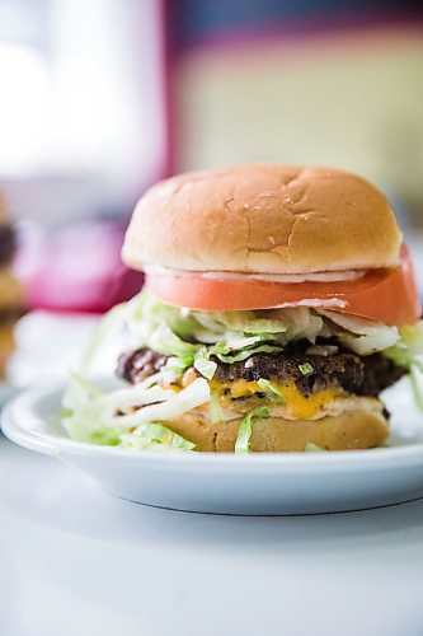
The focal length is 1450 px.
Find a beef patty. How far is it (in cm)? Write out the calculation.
Position in the image: (287, 370)
Edges: (120, 363), (404, 373)
Span in the image = √((404 - 120)² + (373 - 363)²) = 284 px
True span ≈ 10.9 cm
Distance = focal length · true span / span in the image = 1450 · 10.9 / 284 = 55.7 cm
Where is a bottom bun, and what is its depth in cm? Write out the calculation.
Position in the image: (286, 431)
Edges: (172, 429), (388, 431)
Span in the image = √((388 - 172)² + (431 - 429)²) = 216 px
True span ≈ 8.2 cm
Distance = focal length · true span / span in the image = 1450 · 8.2 / 216 = 55.0 cm
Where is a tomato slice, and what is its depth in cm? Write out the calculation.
Position in the image: (271, 294)
Edges: (149, 289), (418, 299)
Span in the image = √((418 - 149)² + (299 - 289)²) = 269 px
True span ≈ 10.2 cm
Distance = focal length · true span / span in the image = 1450 · 10.2 / 269 = 55.0 cm
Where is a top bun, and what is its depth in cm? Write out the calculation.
Position in the image: (262, 221)
Edges: (130, 224), (394, 221)
Span in the image = √((394 - 130)² + (224 - 221)²) = 264 px
True span ≈ 10.0 cm
Distance = focal length · true span / span in the image = 1450 · 10.0 / 264 = 54.9 cm
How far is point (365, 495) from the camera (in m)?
0.486
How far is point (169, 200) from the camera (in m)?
0.566
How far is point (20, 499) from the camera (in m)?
0.525
